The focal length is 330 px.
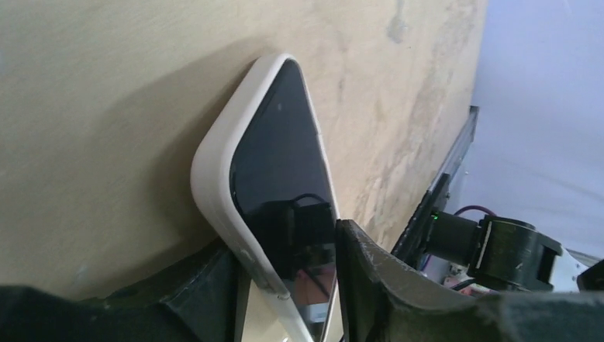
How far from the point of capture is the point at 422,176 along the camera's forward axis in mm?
423

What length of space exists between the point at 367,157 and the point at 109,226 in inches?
7.47

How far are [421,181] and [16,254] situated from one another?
402 millimetres

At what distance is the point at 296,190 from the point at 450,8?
0.313 m

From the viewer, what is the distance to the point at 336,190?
0.729 feet

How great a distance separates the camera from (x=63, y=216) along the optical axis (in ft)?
0.296

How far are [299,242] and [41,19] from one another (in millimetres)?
107

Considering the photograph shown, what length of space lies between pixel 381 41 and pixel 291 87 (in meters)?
0.126

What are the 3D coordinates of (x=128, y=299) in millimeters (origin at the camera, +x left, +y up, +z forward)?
(34, -25, 66)

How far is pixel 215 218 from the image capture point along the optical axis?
10.4 cm

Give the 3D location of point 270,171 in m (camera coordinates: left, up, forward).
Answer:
(0.011, 0.000, 0.119)

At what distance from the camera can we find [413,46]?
27.4 centimetres

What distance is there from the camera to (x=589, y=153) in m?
0.544

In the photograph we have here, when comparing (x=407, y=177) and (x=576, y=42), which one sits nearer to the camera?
(x=407, y=177)

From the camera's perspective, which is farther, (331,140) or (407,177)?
(407,177)

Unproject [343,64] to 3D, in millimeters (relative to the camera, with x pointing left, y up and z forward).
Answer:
(-24, 60, 188)

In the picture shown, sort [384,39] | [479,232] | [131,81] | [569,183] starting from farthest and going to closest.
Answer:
[569,183], [479,232], [384,39], [131,81]

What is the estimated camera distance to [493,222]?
39.7 cm

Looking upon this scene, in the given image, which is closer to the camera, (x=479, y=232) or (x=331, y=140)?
(x=331, y=140)

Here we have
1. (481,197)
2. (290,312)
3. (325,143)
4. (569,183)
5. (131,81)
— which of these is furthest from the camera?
(481,197)

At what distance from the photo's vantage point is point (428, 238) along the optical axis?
441 mm

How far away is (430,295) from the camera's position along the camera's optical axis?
0.211ft

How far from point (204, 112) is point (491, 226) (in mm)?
396
